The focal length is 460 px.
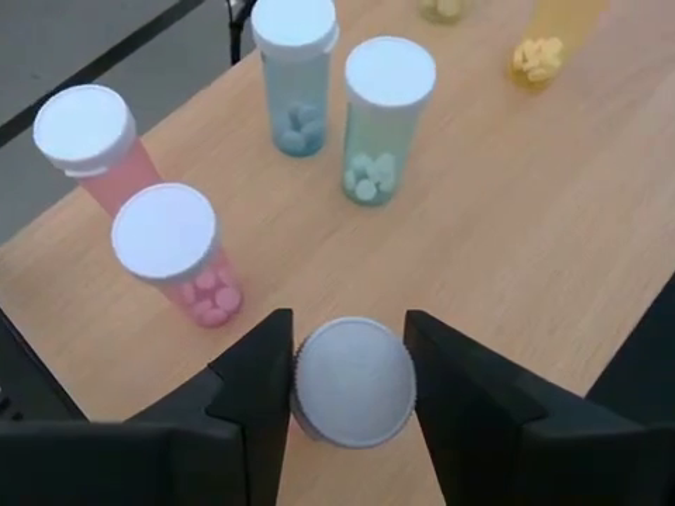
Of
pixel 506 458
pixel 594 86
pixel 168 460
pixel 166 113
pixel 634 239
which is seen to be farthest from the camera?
pixel 166 113

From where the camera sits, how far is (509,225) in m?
0.174

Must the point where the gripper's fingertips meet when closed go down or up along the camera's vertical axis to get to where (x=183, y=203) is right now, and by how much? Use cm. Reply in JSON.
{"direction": "up", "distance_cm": 3.2}

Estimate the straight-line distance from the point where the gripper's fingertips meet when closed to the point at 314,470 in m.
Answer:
0.055

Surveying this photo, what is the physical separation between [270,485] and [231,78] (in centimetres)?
16.8

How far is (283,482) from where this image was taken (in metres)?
0.136

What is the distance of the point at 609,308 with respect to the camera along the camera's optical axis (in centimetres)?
16.4

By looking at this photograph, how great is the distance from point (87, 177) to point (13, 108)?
1.586 meters

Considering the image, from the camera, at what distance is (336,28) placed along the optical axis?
0.459 feet

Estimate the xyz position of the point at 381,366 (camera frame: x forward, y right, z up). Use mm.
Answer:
(86, 8, -21)

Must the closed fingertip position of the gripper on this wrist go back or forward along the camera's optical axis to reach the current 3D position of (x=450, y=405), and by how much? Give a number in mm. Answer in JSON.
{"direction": "back", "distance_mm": 30}

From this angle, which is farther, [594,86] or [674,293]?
[594,86]

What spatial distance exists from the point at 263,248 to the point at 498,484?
0.117 meters

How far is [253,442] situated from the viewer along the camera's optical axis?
6.5 centimetres

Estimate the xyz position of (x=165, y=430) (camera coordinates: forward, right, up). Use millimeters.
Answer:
(36, -14, -15)

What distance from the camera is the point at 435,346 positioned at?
86mm

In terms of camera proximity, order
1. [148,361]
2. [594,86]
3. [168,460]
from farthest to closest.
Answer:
[594,86]
[148,361]
[168,460]

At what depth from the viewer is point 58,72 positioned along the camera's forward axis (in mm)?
1387

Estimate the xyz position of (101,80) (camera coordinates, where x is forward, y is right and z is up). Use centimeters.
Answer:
(137.9, -74.2, 54.3)

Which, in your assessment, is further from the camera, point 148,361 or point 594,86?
point 594,86

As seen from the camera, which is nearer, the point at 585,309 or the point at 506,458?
the point at 506,458

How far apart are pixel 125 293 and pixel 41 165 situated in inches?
54.74

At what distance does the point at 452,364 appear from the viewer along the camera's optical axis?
0.078 m

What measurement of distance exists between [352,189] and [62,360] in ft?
0.388

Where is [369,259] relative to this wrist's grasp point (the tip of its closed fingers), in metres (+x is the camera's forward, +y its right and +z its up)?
(0.056, 0.009, 0.018)

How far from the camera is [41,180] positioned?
1252 millimetres

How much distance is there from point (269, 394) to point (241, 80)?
157 millimetres
